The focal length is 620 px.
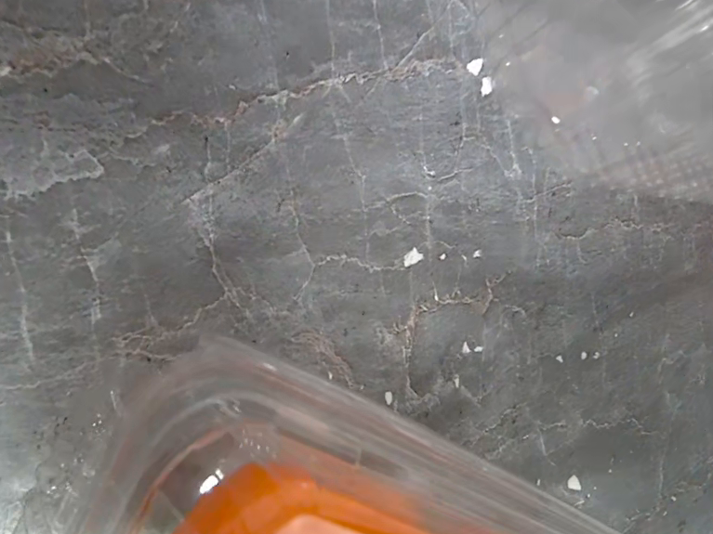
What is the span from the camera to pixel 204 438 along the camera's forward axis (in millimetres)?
149

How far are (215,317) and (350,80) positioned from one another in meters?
0.065

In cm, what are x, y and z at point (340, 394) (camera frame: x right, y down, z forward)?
(-0.6, 3.2, 17.5)

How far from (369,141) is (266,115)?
3.2 cm

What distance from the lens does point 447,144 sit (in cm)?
18.3

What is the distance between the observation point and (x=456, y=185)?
0.617 feet

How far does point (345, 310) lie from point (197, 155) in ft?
0.192

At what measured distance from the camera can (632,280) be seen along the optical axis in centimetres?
25.3

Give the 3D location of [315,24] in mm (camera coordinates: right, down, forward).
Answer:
(-11, -54, 148)

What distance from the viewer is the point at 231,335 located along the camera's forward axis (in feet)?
0.489

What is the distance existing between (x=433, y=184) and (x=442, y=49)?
0.111 feet

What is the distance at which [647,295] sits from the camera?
262 mm

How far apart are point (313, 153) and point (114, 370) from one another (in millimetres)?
68

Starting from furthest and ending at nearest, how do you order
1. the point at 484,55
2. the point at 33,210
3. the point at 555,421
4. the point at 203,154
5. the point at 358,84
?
the point at 555,421, the point at 484,55, the point at 358,84, the point at 203,154, the point at 33,210

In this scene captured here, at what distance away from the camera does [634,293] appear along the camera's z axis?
256 mm

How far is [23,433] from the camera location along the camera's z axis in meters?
0.121

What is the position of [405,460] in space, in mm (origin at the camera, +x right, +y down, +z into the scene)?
(12, 53, 196)

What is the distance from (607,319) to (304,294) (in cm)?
13.3

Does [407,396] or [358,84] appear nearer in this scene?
[358,84]

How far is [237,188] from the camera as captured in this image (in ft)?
0.469

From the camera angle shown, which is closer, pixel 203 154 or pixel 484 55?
pixel 203 154

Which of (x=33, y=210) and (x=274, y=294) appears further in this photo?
(x=274, y=294)

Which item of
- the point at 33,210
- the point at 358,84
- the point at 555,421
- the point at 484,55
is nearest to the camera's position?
the point at 33,210
